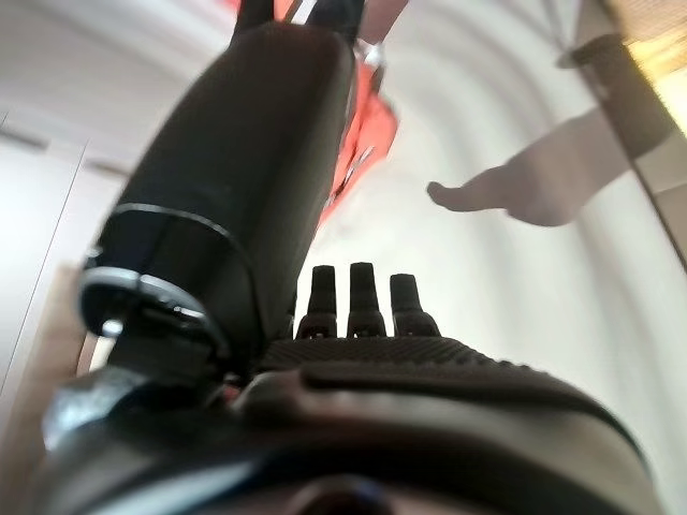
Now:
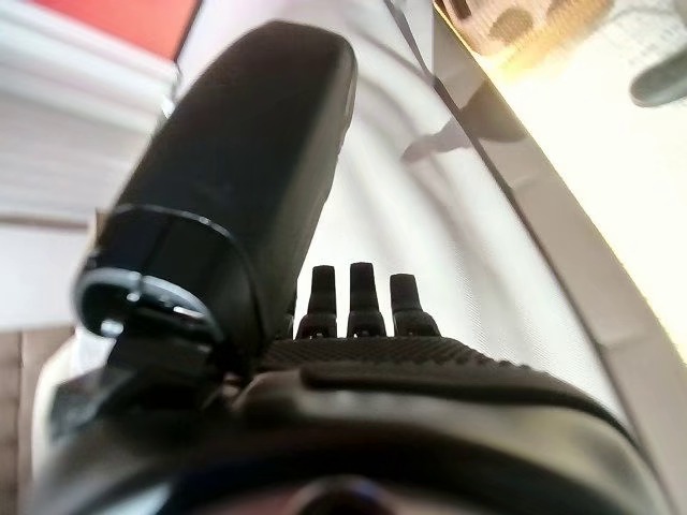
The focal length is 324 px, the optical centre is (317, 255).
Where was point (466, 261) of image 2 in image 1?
[580, 253]
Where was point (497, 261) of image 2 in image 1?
[618, 262]
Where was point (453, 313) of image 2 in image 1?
[553, 308]
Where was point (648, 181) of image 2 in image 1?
out of view
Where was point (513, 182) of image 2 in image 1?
[652, 179]
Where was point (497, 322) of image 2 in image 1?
[607, 330]
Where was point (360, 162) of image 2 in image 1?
[469, 121]
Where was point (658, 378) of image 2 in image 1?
out of view
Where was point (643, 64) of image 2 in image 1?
out of view
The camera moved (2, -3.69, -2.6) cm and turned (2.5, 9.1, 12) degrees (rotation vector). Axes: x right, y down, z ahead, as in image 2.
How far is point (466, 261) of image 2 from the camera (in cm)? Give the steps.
Match in image 1: (580, 253)
Lens distortion: small
Corrected for the turn = (580, 253) rotated by (-2.5, -9.1, -12) degrees = (500, 223)
Disparity in y = 223 - 261 = -38 px
Pixels from centre = 223 - 255 = -32 px
Depth = (focal length · move down - pixels from centre · move ahead) / disparity = (324 · (-3.69) - (-32) · (-2.6)) / (-38) = (-1195.56 - 83.2) / (-38) = -1278.76 / (-38) = 33.7 cm
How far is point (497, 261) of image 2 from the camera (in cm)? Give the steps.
Match in image 1: (618, 262)
Lens distortion: small
Corrected for the turn = (618, 262) rotated by (-2.5, -9.1, -12) degrees = (531, 224)
Disparity in y = 224 - 261 = -37 px
Pixels from centre = 224 - 255 = -31 px
Depth = (focal length · move down - pixels from centre · move ahead) / disparity = (324 · (-3.69) - (-31) · (-2.6)) / (-37) = (-1195.56 - 80.6) / (-37) = -1276.16 / (-37) = 34.5 cm
